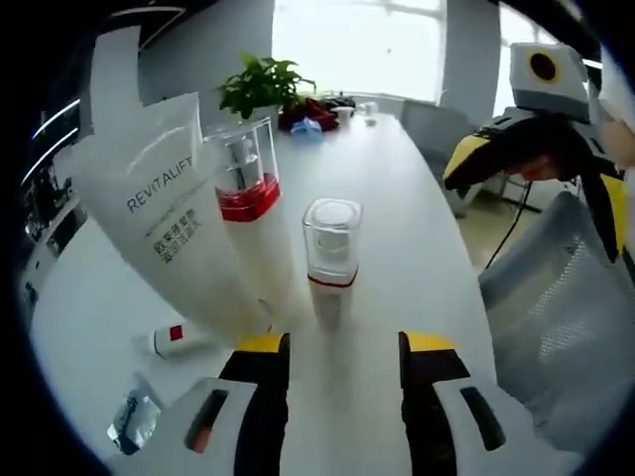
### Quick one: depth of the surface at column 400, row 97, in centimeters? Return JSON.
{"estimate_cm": 161.5}

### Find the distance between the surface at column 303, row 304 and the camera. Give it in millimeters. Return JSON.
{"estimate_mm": 200}

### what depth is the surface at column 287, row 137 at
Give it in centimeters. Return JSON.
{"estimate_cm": 68.7}

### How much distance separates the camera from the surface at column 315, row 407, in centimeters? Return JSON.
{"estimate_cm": 12.7}

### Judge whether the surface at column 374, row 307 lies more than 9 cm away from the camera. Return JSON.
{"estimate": true}

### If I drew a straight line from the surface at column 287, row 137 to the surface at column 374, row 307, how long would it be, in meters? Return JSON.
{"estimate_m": 0.705}

